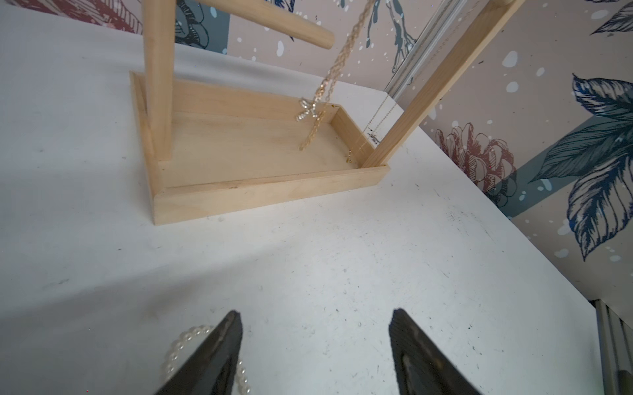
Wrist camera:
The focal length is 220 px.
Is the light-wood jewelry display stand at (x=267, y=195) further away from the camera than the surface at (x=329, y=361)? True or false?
True
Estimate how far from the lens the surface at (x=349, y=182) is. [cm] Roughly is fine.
31 cm
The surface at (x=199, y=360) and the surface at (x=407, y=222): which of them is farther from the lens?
The surface at (x=407, y=222)
